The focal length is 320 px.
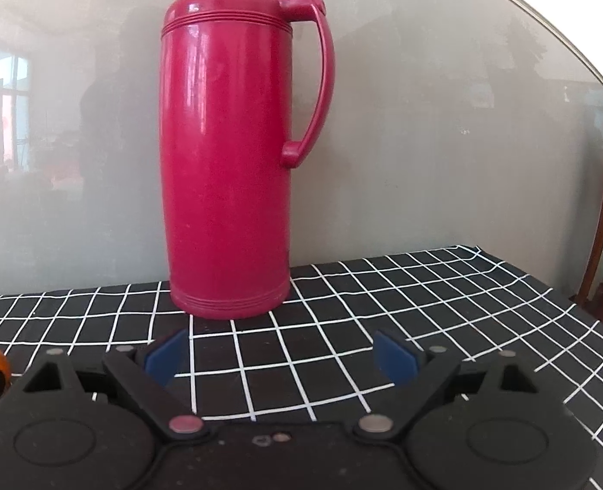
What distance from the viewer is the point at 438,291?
1.211ft

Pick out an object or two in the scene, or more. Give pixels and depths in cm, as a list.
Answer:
- tall red thermos (230, 157): 26.3 cm

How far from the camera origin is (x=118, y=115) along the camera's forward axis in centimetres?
31.1

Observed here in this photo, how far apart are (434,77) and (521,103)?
0.840ft

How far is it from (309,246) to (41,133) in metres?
0.391

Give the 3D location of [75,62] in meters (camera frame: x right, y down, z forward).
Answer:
(-0.267, -0.226, 0.268)

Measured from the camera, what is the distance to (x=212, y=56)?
0.752 ft

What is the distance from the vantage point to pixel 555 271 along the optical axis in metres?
0.728

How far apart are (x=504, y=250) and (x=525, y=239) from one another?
93 mm

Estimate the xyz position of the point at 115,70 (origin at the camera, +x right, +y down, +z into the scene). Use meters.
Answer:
(-0.215, -0.209, 0.291)

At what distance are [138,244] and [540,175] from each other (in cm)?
79.9

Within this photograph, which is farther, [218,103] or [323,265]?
[323,265]

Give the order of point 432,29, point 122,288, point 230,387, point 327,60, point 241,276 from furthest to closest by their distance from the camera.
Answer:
point 432,29
point 122,288
point 241,276
point 327,60
point 230,387

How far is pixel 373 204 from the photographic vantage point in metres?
0.455

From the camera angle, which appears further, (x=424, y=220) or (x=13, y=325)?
(x=424, y=220)

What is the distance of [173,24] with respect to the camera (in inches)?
8.81

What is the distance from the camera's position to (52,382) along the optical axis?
0.064 m

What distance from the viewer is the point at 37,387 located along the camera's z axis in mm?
57
